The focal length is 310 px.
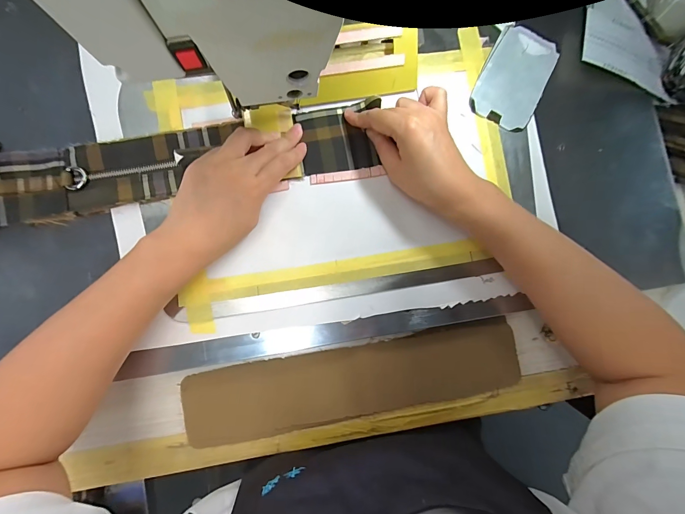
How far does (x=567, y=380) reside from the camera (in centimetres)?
35.3

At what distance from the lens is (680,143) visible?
361 mm

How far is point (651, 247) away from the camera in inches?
13.44

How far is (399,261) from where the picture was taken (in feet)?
1.09

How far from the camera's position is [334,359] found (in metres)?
0.35

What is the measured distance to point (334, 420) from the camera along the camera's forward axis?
13.54 inches

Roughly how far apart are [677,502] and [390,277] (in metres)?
0.25

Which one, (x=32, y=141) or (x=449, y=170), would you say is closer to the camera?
(x=449, y=170)

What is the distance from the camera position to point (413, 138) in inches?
11.19

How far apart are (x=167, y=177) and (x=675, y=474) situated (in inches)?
18.57

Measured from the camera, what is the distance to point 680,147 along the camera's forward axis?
1.183 ft

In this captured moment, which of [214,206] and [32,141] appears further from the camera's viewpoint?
[32,141]

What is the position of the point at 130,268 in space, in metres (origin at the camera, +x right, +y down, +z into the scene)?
(-0.181, 0.010, 0.267)

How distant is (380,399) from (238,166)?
282mm

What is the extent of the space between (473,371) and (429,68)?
1.142ft

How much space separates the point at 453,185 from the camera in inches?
11.19

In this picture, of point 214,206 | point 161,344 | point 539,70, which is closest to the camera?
point 214,206

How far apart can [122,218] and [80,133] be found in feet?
0.33

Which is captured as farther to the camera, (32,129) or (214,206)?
(32,129)

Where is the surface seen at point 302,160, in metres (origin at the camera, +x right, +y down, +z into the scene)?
(-0.042, -0.102, 0.330)

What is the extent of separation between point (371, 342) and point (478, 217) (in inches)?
6.76

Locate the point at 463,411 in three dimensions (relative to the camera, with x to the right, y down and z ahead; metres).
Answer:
(0.135, 0.172, 0.349)

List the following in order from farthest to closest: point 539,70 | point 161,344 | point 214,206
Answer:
1. point 539,70
2. point 161,344
3. point 214,206
